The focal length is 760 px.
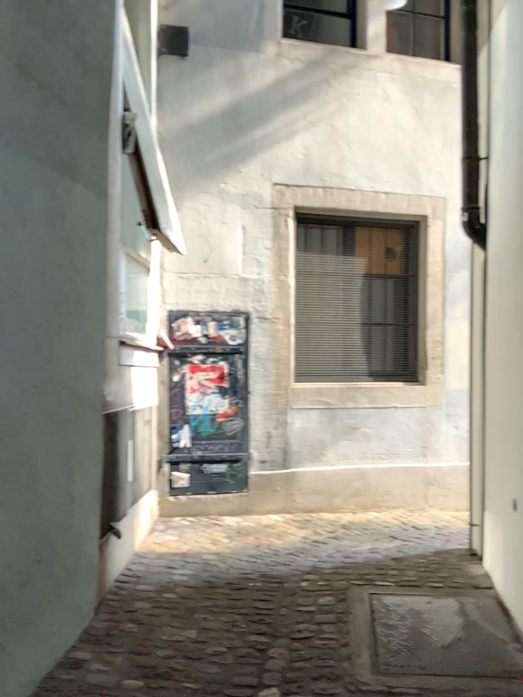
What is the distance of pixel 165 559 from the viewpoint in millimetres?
4249

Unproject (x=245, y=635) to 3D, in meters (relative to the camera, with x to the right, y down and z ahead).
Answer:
(-0.07, 1.25, 3.29)

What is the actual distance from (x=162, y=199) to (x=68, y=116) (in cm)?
150

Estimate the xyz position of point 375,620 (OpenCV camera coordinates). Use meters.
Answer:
(0.52, 1.24, 3.45)

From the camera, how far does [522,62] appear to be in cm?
341

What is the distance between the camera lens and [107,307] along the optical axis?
3741 mm

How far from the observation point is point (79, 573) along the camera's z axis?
3.23 metres

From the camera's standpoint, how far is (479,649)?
3099mm

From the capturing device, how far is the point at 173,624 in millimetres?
3381

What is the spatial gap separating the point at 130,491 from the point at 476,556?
2.01 meters

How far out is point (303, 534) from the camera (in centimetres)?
480

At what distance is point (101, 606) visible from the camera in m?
3.54

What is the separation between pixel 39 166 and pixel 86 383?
978mm

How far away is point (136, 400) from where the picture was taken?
4.55 meters

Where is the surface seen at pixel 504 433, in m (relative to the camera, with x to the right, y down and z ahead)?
(1.19, 0.42, 3.74)
